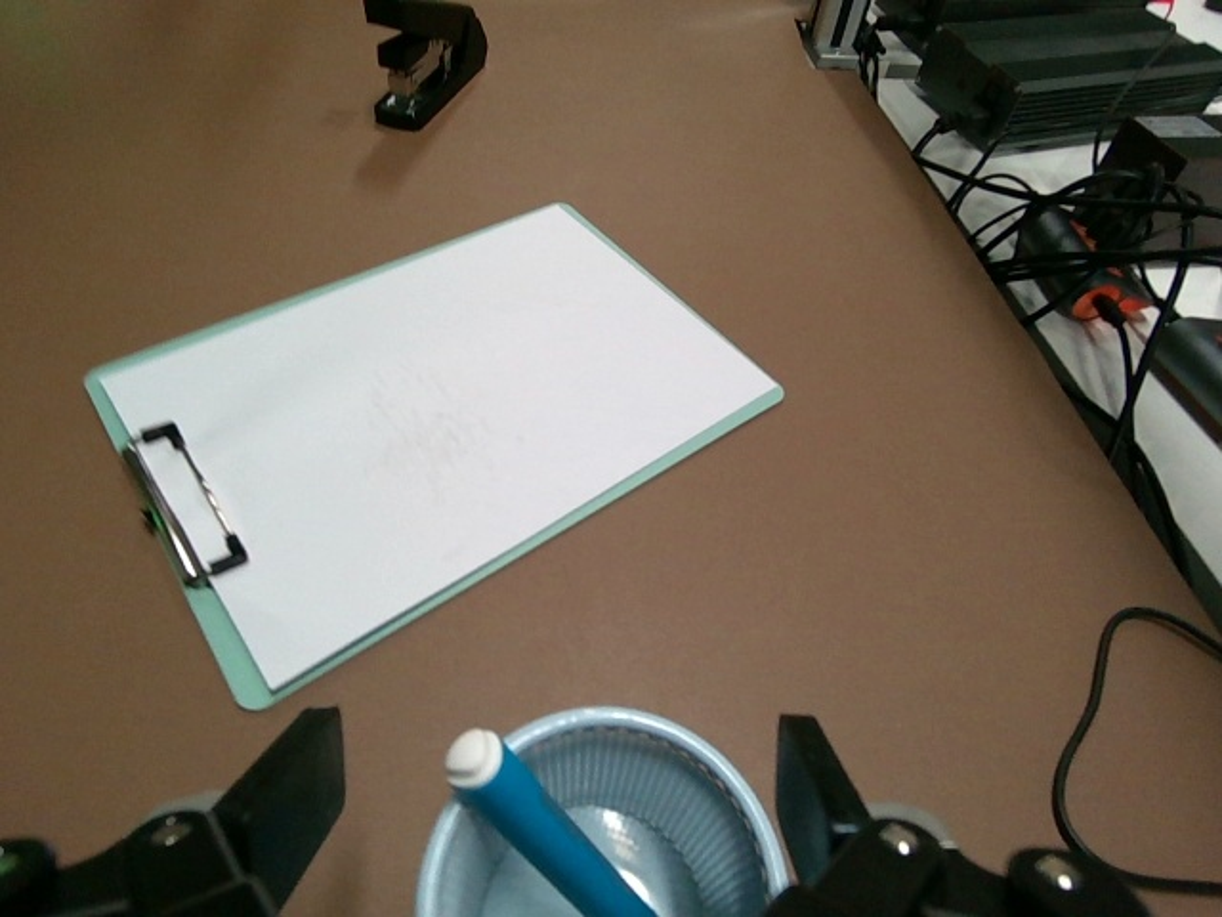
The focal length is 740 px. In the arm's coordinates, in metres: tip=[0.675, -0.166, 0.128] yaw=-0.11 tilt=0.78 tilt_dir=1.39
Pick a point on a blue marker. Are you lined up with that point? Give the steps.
Blue marker: at (485, 772)
Going straight down, the gripper lands at: (561, 813)
Error right in the image ~ -0.019 m
Error up in the image ~ -0.004 m
Image right, in the arm's axes = (cos(yaw), sin(yaw)) = (cos(-0.11), sin(-0.11)) = (0.994, -0.110)
Image up, in the arm's axes = (-sin(yaw), cos(yaw)) = (0.110, 0.994)
Move = error right * image right + error up * image up = -0.019 * (0.994, -0.110) + (-0.004) * (0.110, 0.994) = (-0.019, -0.002) m
Target = tip + move = (0.675, -0.166) + (-0.019, -0.002) = (0.656, -0.168) m
Length of the move = sqrt((-0.019)**2 + (-0.002)**2) = 0.019 m
Lined up (within 0.02 m)? 0.019 < 0.02, so yes
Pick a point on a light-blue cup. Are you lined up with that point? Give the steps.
Light-blue cup: at (659, 801)
Going straight down, the gripper lands at: (561, 813)
Error right in the image ~ 0.031 m
Error up in the image ~ 0.004 m
Image right, in the arm's axes = (cos(yaw), sin(yaw)) = (cos(-0.11), sin(-0.11)) = (0.994, -0.110)
Image up, in the arm's axes = (-sin(yaw), cos(yaw)) = (0.110, 0.994)
Move = error right * image right + error up * image up = 0.031 * (0.994, -0.110) + 0.004 * (0.110, 0.994) = (0.031, 0.001) m
Target = tip + move = (0.675, -0.166) + (0.031, 0.001) = (0.706, -0.165) m
Length of the move = sqrt(0.031**2 + 0.001**2) = 0.031 m
Lined up (within 0.02 m)? 0.031 >= 0.02, so no
